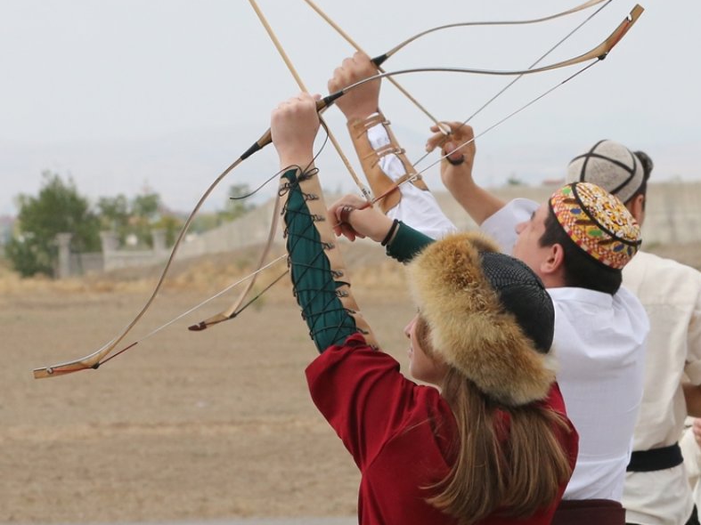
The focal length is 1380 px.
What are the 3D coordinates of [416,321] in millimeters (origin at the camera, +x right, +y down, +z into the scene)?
(125, 112, 2619)

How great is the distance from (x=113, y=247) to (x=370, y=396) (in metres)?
66.0

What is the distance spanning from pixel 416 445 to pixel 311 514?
7.75m

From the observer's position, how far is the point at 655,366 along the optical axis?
13.2 feet

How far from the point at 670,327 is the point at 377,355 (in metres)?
1.69

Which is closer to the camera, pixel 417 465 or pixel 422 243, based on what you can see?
pixel 417 465

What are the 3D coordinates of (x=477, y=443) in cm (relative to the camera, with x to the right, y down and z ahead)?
(22, 32, 243)

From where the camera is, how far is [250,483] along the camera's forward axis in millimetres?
11397

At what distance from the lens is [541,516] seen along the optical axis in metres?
2.57

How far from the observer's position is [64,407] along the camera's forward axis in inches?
623

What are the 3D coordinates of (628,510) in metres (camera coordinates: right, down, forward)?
(0.79, 0.71, 3.94)

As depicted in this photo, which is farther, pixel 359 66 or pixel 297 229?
pixel 359 66

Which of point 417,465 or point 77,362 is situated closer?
point 417,465

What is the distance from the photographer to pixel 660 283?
4.06 m

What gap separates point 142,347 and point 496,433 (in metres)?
20.2

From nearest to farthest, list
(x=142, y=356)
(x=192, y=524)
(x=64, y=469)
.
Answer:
(x=192, y=524)
(x=64, y=469)
(x=142, y=356)

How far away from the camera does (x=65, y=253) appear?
63304 millimetres

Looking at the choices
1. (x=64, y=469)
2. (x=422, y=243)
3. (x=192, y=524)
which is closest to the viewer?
(x=422, y=243)

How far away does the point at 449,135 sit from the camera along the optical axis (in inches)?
147

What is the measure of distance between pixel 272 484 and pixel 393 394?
9.05 metres

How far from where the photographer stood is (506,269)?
2556 millimetres

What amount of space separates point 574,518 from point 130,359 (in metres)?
17.9

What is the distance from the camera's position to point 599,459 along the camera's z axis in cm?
318
